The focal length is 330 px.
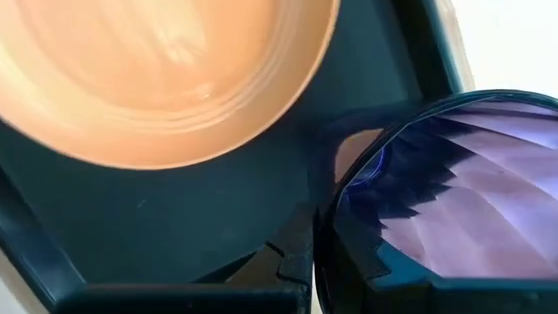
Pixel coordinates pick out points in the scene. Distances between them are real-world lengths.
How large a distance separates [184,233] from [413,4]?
0.250 metres

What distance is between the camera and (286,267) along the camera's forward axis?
63 millimetres

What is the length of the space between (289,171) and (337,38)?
0.362 feet

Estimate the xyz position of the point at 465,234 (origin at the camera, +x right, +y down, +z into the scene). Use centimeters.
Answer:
(7.7, 3.2, 13.0)

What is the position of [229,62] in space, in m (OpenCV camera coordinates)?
(-0.036, -0.069, 0.238)

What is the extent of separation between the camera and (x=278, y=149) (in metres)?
0.260

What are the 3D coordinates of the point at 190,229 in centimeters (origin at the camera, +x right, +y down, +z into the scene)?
(-7.2, 5.9, 26.5)

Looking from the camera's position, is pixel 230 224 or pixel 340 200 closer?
pixel 340 200

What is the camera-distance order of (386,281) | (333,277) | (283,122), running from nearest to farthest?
(386,281), (333,277), (283,122)

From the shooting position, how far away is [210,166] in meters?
0.257

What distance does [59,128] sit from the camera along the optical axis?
0.713 ft

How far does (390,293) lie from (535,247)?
0.106 m

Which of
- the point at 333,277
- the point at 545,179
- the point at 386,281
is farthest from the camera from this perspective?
the point at 545,179

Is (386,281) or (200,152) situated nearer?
(386,281)

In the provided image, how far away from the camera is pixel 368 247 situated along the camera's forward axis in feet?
0.234

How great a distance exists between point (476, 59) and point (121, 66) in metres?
0.279

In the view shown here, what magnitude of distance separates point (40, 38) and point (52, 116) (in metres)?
0.054

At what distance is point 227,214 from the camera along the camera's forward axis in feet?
0.874

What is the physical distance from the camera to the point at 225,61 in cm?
23.8

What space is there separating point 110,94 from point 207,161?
8.4 cm

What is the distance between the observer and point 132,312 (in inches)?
1.37

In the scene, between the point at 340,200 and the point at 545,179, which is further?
the point at 545,179

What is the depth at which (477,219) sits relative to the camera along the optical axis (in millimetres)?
132
